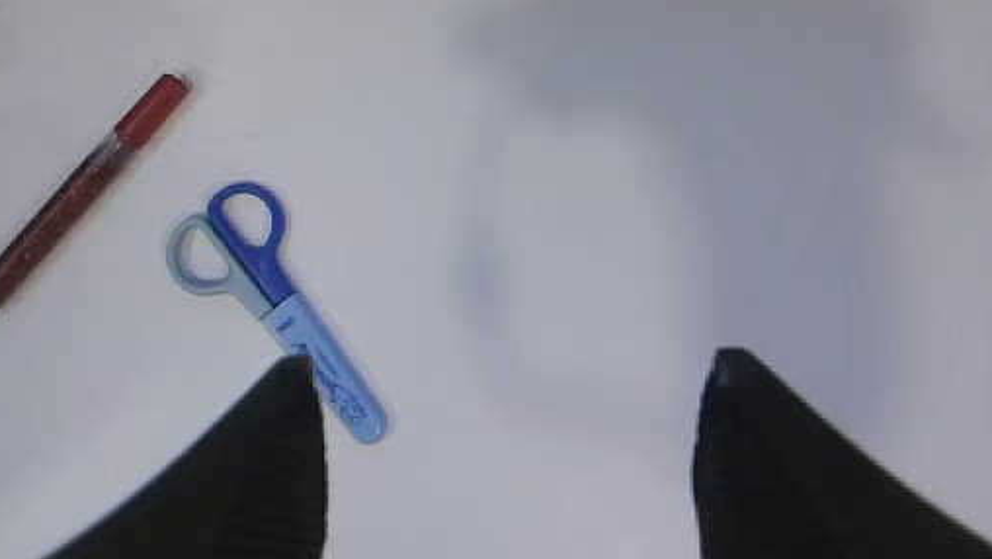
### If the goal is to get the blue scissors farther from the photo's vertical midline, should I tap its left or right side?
Right

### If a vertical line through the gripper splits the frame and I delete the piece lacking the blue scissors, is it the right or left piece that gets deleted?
Right

